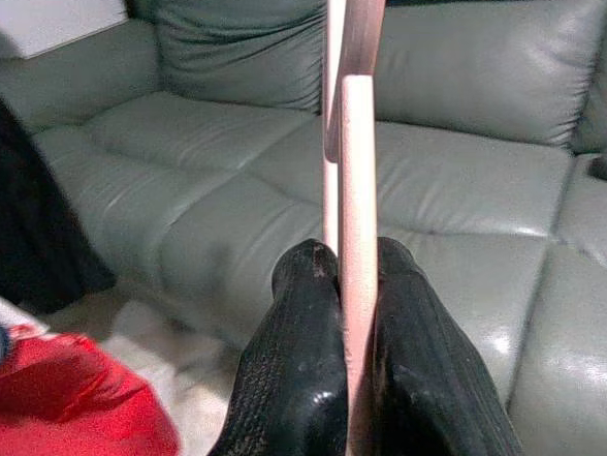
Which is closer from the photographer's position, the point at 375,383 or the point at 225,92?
the point at 375,383

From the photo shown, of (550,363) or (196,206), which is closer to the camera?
(550,363)

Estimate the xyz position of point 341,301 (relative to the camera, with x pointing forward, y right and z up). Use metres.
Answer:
(0.072, 0.007, -0.013)

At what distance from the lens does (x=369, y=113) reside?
0.256 ft

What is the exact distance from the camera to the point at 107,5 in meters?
1.126

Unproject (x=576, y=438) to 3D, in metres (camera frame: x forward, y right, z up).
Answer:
(0.412, 0.276, -0.213)

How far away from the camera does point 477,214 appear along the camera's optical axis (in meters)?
0.608

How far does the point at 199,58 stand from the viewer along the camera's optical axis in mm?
1020

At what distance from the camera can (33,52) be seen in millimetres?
1003

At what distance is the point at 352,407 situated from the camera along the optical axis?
0.068m

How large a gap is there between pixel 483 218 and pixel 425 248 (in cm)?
11.1

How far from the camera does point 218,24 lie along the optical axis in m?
0.966

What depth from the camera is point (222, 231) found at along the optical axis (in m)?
0.647

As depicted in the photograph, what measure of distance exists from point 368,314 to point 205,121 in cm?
94.9

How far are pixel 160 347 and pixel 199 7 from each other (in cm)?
81.9

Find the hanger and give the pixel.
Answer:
(356, 140)

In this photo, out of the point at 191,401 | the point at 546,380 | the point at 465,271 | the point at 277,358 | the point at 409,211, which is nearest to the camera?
the point at 277,358

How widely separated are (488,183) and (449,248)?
17.4 cm
